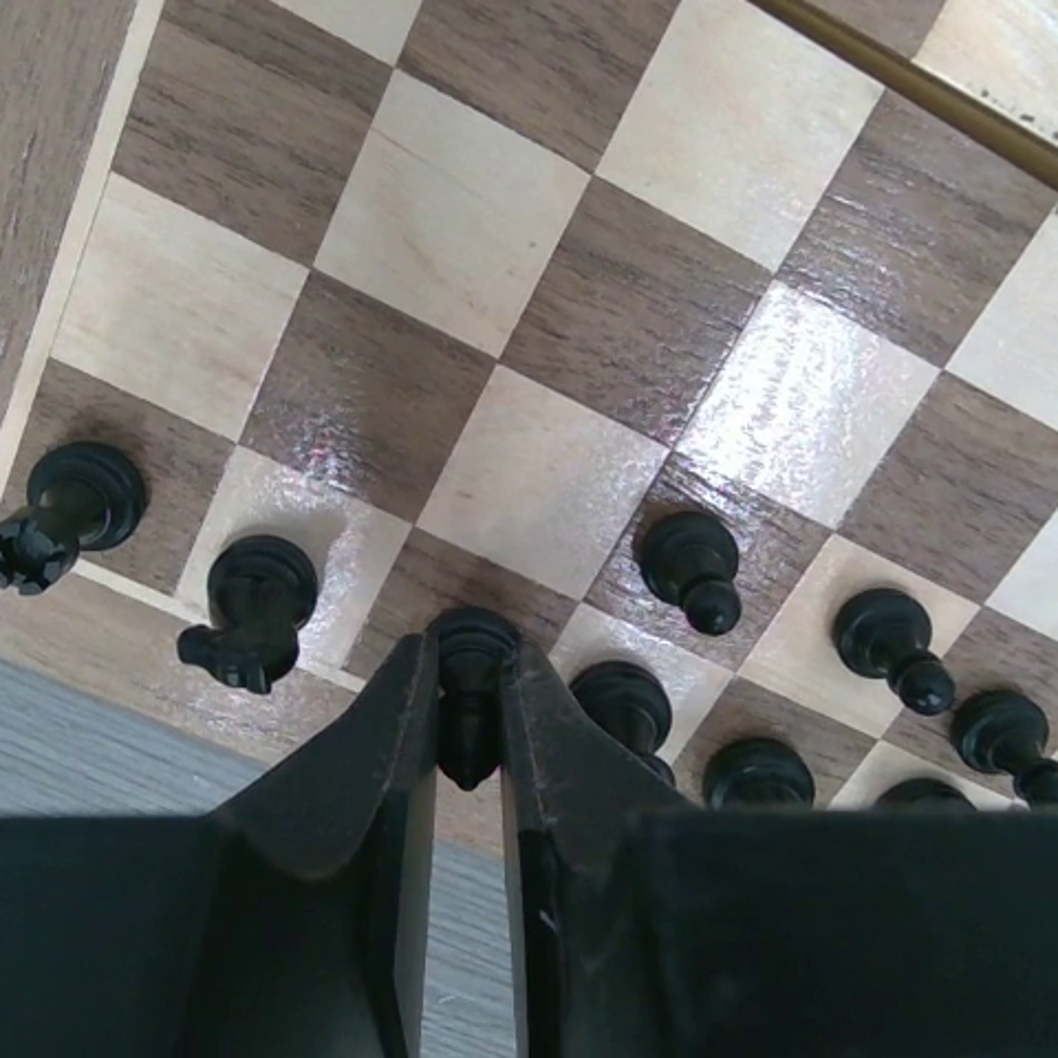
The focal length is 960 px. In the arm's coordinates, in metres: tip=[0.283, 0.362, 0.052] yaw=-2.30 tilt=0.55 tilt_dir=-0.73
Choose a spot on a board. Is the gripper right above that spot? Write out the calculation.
Board: at (486, 276)
Where the gripper would land: (466, 624)
Offset right in the picture ≈ 0.004 m
Offset up in the picture ≈ 0.057 m
Picture right, in the arm's axes = (cos(yaw), sin(yaw)) = (cos(-2.30), sin(-2.30)) = (-0.666, -0.746)
Picture up, in the arm's axes = (-sin(yaw), cos(yaw)) = (0.746, -0.666)
Move = offset right × picture right + offset up × picture up = 0.004 × (-0.666, -0.746) + 0.057 × (0.746, -0.666) = (0.040, -0.041) m
Target = tip + move = (0.283, 0.362) + (0.040, -0.041) = (0.323, 0.321) m
Length of the move = √(0.040² + (-0.041)²) = 0.057 m
Lined up (within 0.02 m)? 0.057 ≥ 0.02, so no
